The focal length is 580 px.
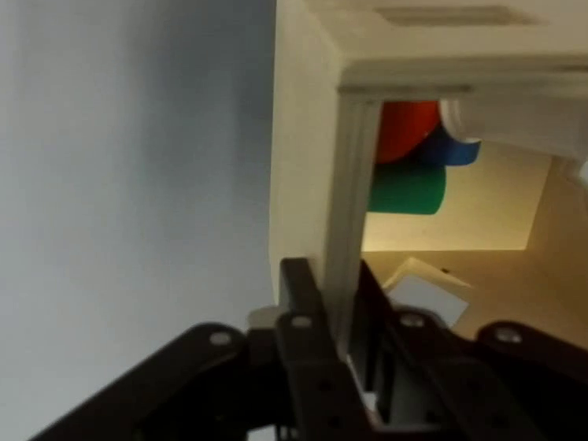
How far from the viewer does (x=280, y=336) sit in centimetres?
12.2

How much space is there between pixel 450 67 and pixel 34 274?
34.9 cm

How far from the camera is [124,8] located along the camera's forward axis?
1.115 feet

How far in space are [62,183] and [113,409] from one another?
0.31m

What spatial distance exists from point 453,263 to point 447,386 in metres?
0.18

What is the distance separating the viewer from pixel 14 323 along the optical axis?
392 mm

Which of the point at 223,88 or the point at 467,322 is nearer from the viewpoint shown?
the point at 467,322

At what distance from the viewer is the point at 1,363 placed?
0.40 metres

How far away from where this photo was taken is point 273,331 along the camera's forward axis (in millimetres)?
131

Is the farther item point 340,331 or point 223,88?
point 223,88

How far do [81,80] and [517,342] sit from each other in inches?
12.47

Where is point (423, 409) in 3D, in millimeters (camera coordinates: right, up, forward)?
(23, -34, 108)

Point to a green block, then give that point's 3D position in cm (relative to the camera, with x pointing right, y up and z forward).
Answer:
(410, 190), at (4.5, 1.2, 23.6)

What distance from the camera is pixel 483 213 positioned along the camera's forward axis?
274mm

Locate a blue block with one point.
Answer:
(452, 149)

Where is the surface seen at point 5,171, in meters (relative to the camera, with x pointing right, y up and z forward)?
(-0.193, 0.033, 0.368)

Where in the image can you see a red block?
(405, 131)

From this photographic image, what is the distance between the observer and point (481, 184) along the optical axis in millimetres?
269

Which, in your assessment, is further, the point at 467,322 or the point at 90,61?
the point at 90,61

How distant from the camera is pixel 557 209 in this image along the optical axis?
0.26 m
